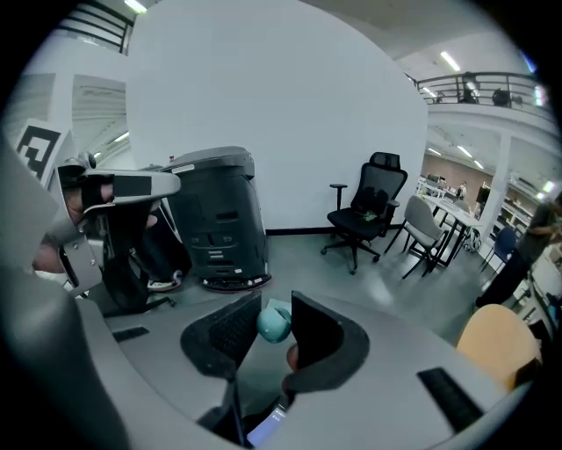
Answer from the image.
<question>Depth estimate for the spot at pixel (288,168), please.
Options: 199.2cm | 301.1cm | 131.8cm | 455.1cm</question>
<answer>131.8cm</answer>
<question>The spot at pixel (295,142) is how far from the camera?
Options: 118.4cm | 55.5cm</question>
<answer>118.4cm</answer>
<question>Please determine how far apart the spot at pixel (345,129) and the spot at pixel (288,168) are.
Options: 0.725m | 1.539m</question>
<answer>0.725m</answer>
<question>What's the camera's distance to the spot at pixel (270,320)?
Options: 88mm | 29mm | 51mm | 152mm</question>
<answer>88mm</answer>
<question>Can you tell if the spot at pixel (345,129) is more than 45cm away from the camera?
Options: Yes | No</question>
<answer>Yes</answer>
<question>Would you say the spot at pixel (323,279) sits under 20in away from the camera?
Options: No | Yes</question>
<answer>No</answer>
